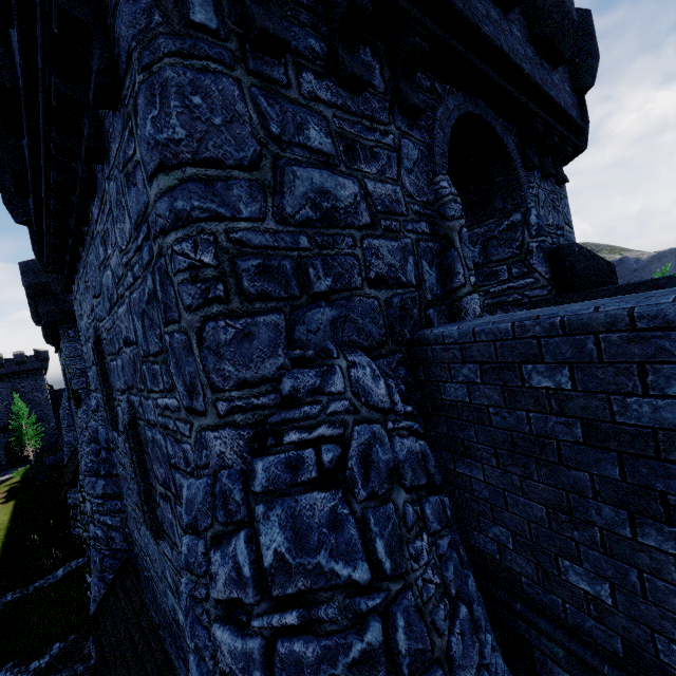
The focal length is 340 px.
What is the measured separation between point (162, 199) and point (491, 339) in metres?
2.86

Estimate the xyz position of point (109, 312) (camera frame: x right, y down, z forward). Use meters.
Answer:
(-3.57, -0.40, 5.28)

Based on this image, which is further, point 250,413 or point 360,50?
point 360,50

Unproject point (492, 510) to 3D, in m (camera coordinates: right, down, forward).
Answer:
(1.42, 1.59, 3.11)

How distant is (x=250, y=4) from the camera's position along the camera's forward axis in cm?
270

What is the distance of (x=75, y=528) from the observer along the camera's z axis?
2284 centimetres

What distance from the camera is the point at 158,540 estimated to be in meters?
5.20

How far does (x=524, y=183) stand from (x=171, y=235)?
21.3ft

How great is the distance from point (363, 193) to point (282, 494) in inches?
115

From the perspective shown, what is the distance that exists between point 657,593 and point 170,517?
15.4 feet

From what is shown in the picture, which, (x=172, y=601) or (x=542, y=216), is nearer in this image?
(x=172, y=601)

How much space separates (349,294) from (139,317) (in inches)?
95.3

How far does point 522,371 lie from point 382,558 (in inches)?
65.6

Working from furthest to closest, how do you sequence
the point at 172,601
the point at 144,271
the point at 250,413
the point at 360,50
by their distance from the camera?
1. the point at 172,601
2. the point at 360,50
3. the point at 144,271
4. the point at 250,413

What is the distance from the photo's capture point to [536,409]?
2535 mm

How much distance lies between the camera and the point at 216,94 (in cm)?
256

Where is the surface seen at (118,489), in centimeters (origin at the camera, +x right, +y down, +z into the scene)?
(-529, 366, 816)

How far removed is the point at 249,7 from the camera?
270 cm

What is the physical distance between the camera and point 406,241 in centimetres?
391

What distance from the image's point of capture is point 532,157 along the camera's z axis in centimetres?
665

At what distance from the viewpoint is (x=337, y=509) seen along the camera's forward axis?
2.29 metres

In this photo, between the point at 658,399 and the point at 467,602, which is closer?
the point at 658,399

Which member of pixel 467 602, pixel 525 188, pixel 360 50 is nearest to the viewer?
pixel 467 602
